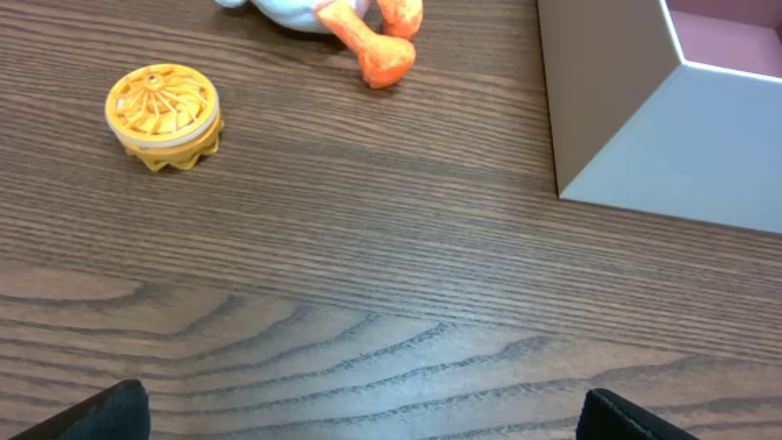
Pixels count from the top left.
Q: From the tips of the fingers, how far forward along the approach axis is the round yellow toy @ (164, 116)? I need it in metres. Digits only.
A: 0.14
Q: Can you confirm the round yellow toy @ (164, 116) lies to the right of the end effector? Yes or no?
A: No
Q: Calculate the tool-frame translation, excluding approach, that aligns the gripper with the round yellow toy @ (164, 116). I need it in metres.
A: left: 0.09 / up: 0.04
